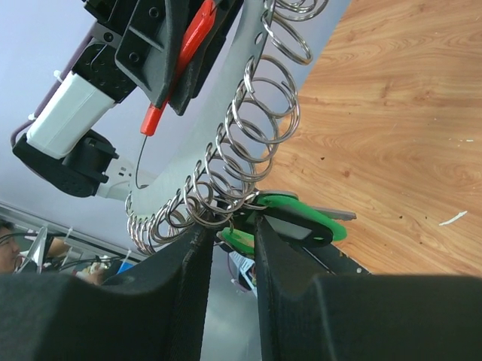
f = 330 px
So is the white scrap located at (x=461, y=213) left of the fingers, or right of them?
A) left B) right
B
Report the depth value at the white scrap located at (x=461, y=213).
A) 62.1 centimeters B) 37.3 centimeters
B
